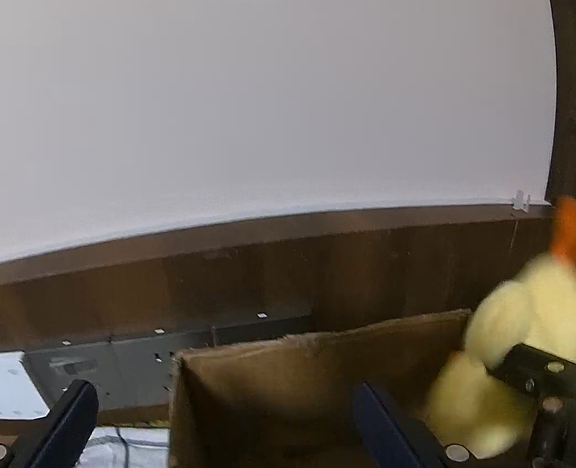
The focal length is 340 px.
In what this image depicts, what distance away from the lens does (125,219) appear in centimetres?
25.0

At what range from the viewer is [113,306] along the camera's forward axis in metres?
0.229

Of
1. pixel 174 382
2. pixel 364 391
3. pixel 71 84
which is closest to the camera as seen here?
pixel 364 391

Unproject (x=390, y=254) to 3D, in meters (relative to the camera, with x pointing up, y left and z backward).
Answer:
(-0.015, -0.086, -0.280)

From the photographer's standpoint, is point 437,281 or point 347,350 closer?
point 347,350

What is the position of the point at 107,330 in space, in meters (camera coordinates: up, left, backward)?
(-0.075, 0.142, -0.235)

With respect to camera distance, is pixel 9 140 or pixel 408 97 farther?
pixel 408 97

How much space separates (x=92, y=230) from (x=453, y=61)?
365mm

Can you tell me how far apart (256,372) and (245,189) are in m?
0.141

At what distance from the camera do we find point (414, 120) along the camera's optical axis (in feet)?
0.949

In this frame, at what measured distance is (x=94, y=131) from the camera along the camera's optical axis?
0.716 ft

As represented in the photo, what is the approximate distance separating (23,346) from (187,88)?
254 millimetres

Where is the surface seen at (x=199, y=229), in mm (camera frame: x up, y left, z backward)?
(4, 68, -259)

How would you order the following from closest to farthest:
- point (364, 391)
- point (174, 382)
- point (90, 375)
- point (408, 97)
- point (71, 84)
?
1. point (364, 391)
2. point (174, 382)
3. point (71, 84)
4. point (90, 375)
5. point (408, 97)

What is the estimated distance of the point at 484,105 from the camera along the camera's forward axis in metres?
0.304

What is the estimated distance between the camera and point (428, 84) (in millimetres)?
279

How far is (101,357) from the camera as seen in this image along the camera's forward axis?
0.774 ft

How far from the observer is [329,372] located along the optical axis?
0.757 feet

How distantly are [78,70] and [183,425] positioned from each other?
0.841 feet

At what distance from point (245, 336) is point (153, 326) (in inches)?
2.96

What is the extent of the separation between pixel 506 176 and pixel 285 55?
288 mm

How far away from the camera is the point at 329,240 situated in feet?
0.849

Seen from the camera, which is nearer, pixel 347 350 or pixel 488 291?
pixel 347 350
